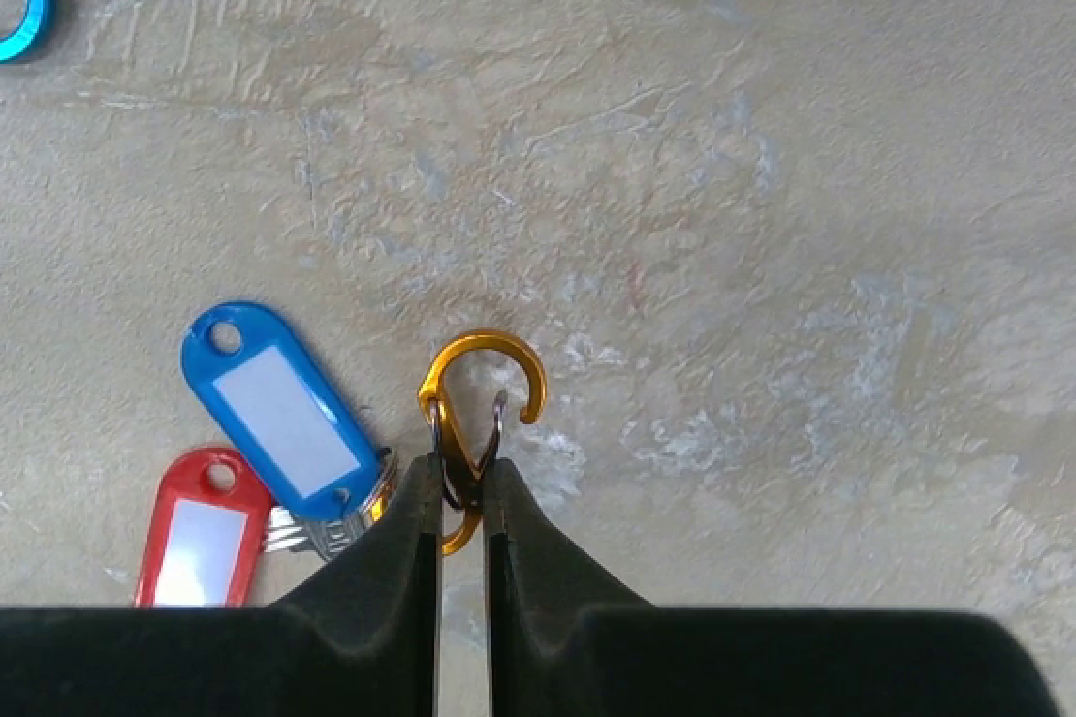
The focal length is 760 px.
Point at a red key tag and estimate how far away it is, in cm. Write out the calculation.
Pixel: (210, 520)
Edges: (151, 520), (261, 544)
Size in pixels = √((261 - 151)² + (544 - 520)²) = 113 px
Physical size ≈ 2.2 cm
Depth = focal length × physical size / size in pixels = 760 × 2.2 / 113 = 14.8 cm
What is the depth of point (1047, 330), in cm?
16.9
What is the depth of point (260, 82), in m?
0.13
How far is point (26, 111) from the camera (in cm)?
12.6
